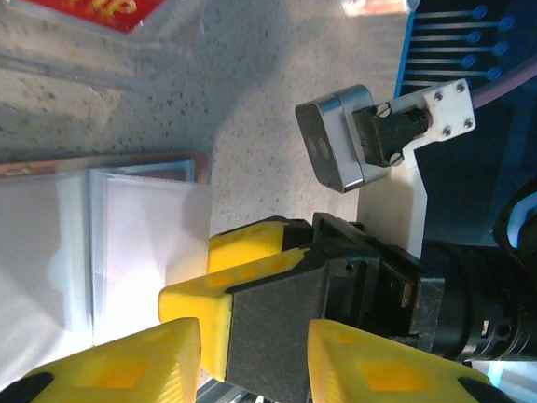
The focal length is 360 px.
The gap between the jaw tips and the red credit card is about 140 millimetres.
